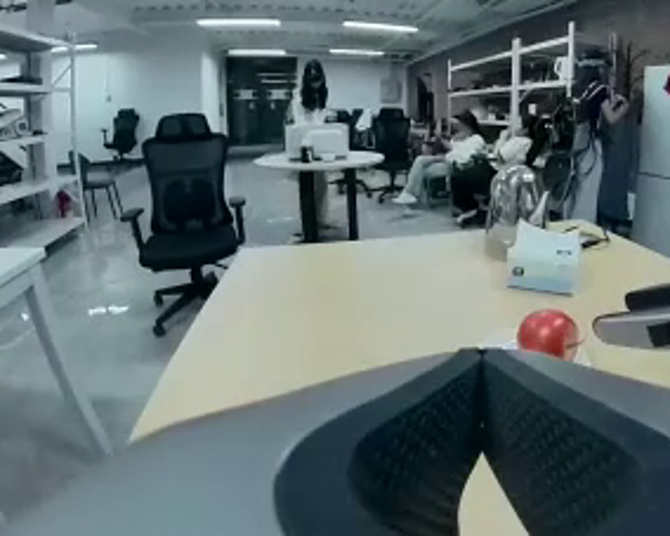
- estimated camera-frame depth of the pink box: not in frame
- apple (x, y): (x=543, y=331)
